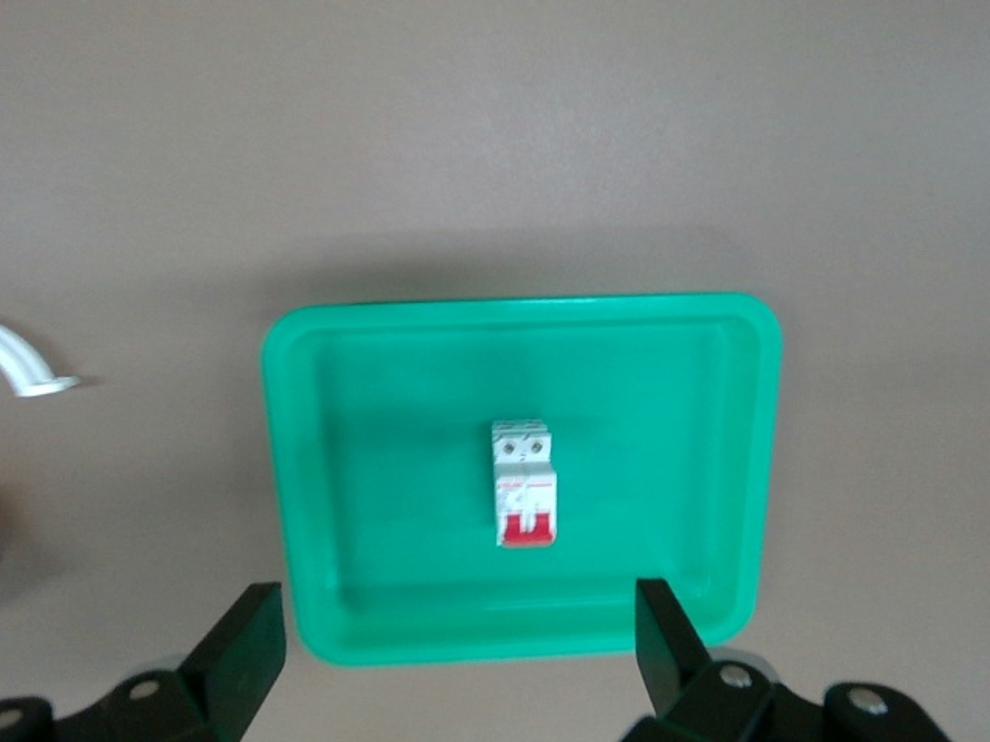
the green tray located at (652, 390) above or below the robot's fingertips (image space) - Above
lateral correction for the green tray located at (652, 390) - Right
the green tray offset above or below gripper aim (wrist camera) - Up 2 cm
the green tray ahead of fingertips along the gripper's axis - 25 cm
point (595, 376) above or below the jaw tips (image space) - Above
